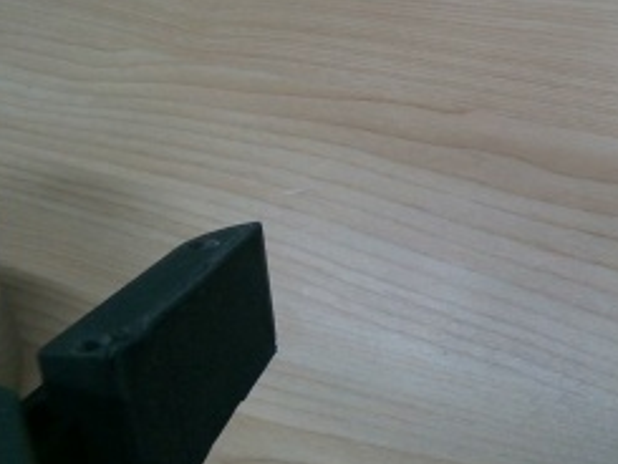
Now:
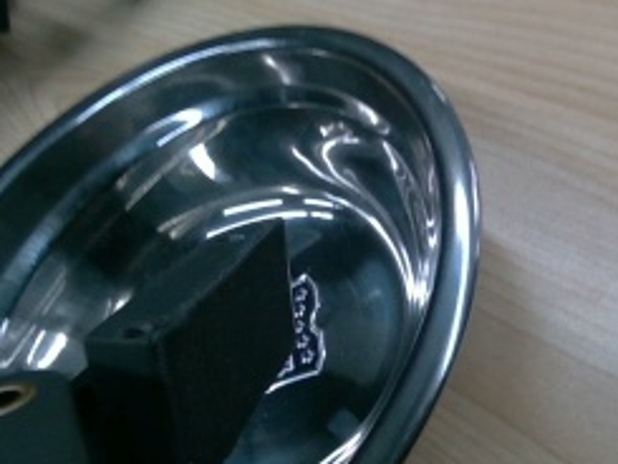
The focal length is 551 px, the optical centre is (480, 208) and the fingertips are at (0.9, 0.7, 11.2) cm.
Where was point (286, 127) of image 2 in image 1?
out of view
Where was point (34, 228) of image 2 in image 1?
out of view
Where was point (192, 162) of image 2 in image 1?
out of view
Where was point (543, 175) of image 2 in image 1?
[153, 241]
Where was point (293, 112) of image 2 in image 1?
out of view
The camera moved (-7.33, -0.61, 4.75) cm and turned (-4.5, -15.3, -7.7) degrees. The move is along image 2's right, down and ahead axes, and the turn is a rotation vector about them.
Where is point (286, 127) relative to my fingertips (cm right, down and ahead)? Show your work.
In image 1: out of view, so can't triangulate
Depth by eye: about 15.2 cm
Right of the camera = (x - centre x) * depth / focal length = (286 - 480) * 15.2 / 551 = -5.4 cm
Down from the camera = (y - centre y) * depth / focal length = (127 - 208) * 15.2 / 551 = -2.2 cm
From the fingertips = (right, down, depth) - fingertips = (-5.4, -2.2, 15.2) - (0.9, 0.7, 11.2) = (-6.3, -2.9, 4.0) cm
Between the fingers? no
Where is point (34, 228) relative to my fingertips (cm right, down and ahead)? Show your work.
In image 1: out of view, so can't triangulate
Depth by eye: about 15.0 cm
Right of the camera: about -12.3 cm
Down from the camera: about 0.5 cm
From the fingertips = (right, down, depth) - fingertips = (-12.3, 0.5, 15.0) - (0.9, 0.7, 11.2) = (-13.2, -0.2, 3.8) cm
Between the fingers? no
